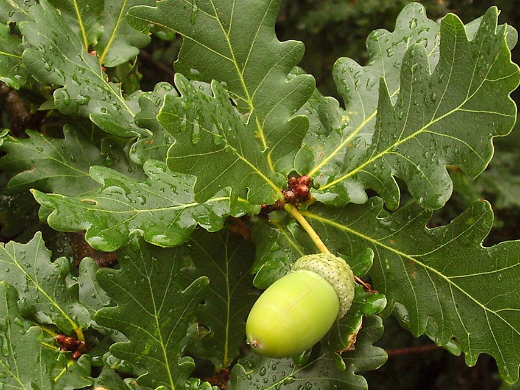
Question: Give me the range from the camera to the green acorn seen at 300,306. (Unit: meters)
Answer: About 0.197m.

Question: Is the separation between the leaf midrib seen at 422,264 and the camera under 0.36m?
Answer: Yes.

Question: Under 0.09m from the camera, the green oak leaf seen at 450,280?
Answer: No.

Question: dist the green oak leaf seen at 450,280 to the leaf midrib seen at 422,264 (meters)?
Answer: About 0.008m.

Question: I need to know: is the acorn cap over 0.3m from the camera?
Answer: No.

